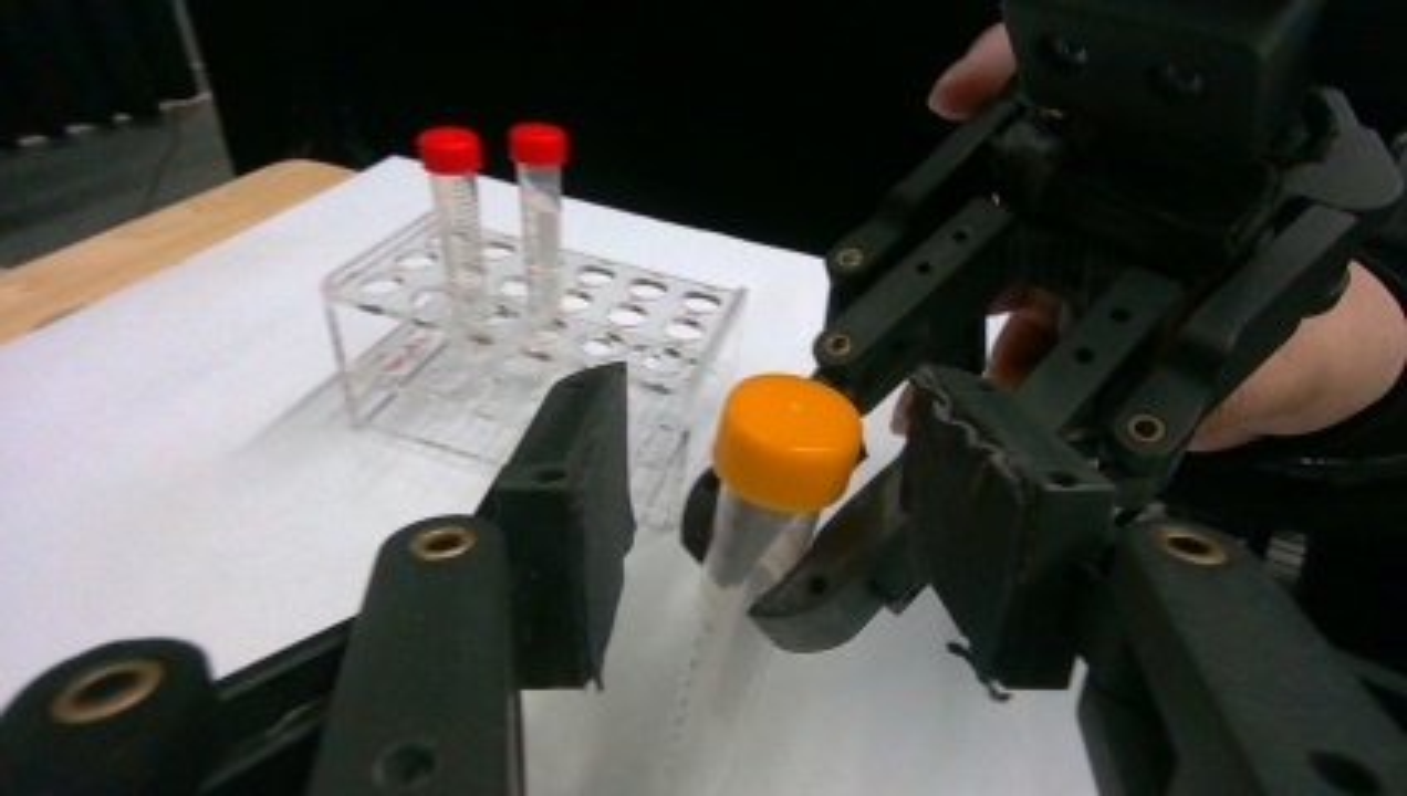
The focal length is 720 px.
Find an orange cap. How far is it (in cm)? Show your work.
Pixel: (788, 426)
Endpoints: (723, 424), (857, 462)
Size in pixels = sqrt((857 - 723)^2 + (462 - 424)^2) = 139 px
Real size ≈ 2.0 cm
Distance = focal length * real size / size in pixels = 720 * 2.0 / 139 = 10.4 cm
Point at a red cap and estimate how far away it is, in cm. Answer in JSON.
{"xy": [452, 154], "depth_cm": 26.2}
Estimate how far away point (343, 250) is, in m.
0.44
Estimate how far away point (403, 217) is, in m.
0.48
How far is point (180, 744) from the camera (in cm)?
5.3
